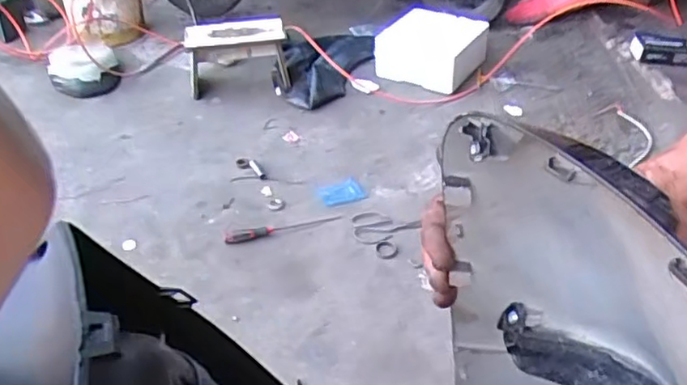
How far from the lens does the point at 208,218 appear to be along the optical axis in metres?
1.695

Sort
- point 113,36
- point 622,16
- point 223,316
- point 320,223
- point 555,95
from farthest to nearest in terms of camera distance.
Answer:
point 113,36, point 622,16, point 555,95, point 320,223, point 223,316

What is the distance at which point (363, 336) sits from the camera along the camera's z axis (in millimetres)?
1365

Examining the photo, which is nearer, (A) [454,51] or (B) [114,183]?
(B) [114,183]

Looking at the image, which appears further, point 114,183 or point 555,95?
point 555,95

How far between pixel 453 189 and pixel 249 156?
64.29 inches

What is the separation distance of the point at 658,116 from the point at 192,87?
4.989ft

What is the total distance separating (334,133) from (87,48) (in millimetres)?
1100

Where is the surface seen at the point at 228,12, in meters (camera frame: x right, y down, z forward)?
(-0.485, -0.757, 2.686)

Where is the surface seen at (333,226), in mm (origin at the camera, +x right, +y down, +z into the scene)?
(-26, 86, 1638)

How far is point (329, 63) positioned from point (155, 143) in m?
0.687

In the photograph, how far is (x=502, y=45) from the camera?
2152 mm

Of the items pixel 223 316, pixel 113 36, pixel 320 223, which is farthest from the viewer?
pixel 113 36

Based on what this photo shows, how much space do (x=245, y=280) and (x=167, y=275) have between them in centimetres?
18.1

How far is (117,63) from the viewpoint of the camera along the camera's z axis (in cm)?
231.4

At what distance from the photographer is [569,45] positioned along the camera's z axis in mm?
2207

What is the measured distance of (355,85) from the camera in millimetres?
2160

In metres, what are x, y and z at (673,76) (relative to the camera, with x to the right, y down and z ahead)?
(1.073, -0.378, 2.077)

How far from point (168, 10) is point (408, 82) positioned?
1087 mm

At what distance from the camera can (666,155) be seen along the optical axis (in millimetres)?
348

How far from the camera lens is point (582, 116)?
1.996 metres

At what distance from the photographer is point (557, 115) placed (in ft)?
6.661

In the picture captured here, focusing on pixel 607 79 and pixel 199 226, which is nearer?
pixel 199 226
